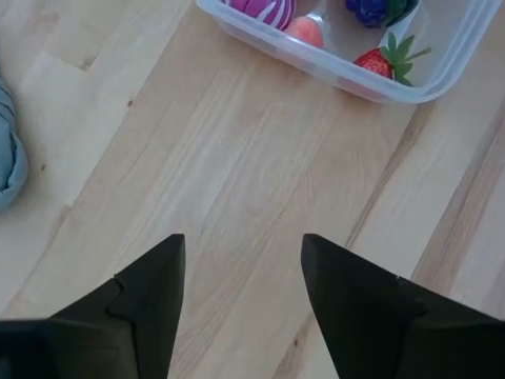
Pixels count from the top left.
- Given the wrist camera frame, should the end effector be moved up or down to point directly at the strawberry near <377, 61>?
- up
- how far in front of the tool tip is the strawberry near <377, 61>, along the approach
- about 0.136 m
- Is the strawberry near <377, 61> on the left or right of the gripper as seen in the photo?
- right
